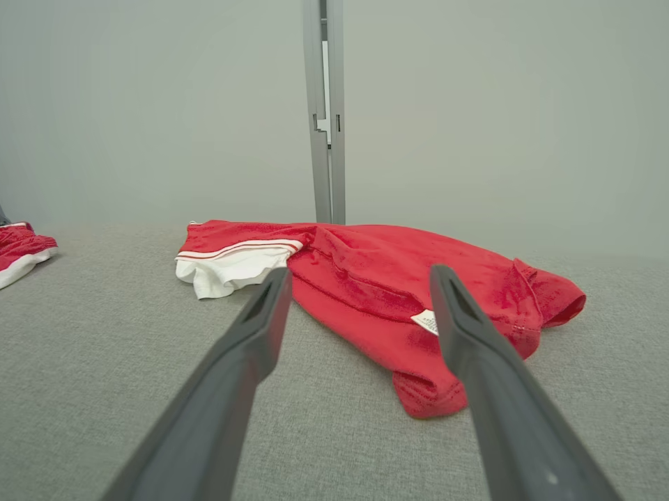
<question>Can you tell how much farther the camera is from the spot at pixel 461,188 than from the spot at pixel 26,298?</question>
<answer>roughly 383 millimeters</answer>
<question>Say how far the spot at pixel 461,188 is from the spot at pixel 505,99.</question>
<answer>roughly 197 millimeters</answer>
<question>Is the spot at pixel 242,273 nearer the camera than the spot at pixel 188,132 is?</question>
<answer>yes</answer>
